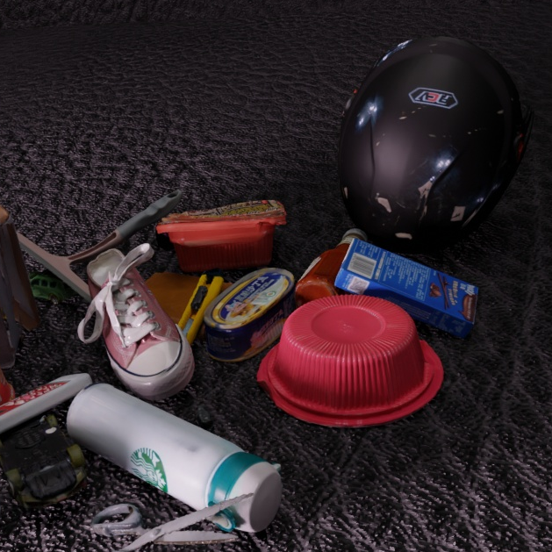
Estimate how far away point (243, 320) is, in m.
0.921
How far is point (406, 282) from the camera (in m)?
0.914
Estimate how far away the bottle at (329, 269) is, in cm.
101.0
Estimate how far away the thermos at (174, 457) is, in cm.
72.2
